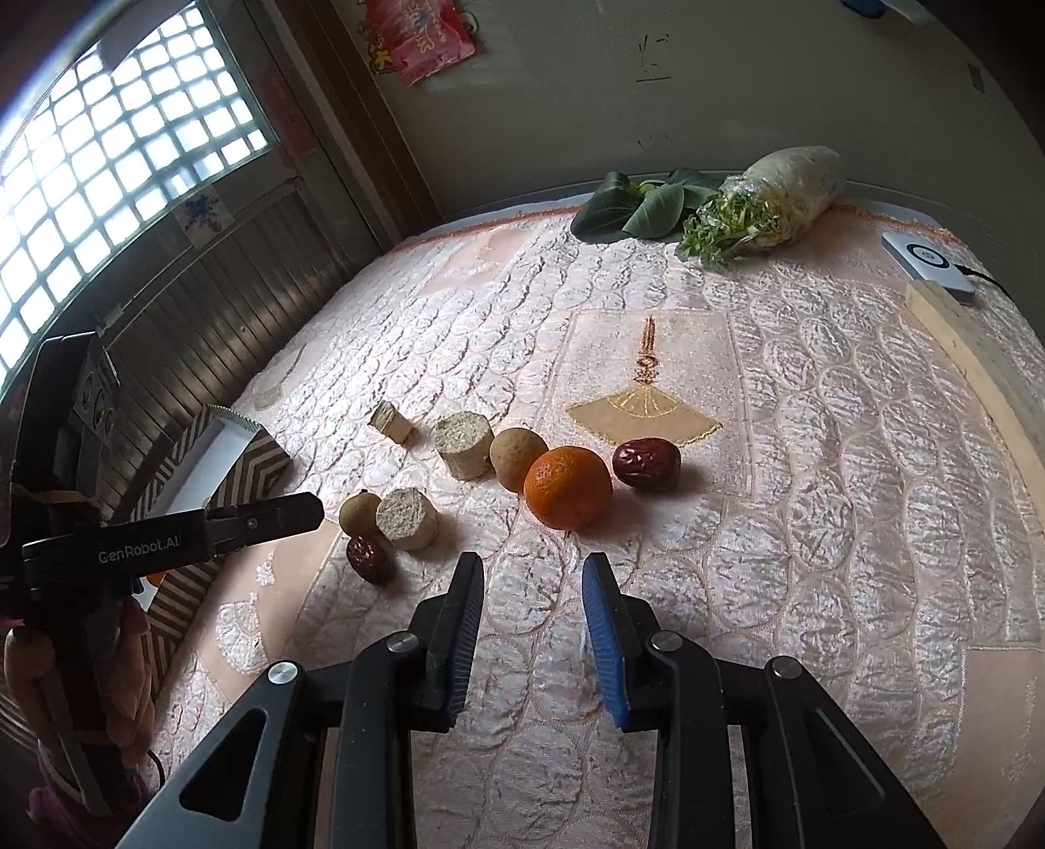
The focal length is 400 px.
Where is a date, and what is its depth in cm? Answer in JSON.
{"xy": [647, 463], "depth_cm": 15.0}
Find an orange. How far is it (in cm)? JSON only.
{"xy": [567, 487], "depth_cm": 14.2}
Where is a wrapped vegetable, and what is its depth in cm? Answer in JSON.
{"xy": [771, 195], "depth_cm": 19.7}
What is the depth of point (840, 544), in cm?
11.4
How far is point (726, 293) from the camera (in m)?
0.23
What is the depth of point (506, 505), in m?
0.18
